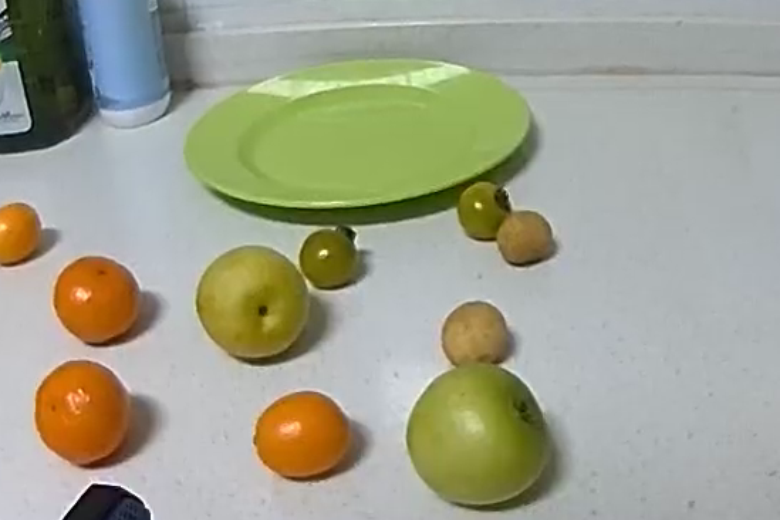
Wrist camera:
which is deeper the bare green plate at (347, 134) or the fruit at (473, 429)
bare green plate
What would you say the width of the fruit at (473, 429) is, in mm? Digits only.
48
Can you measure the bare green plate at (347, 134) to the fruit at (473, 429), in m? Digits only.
0.333
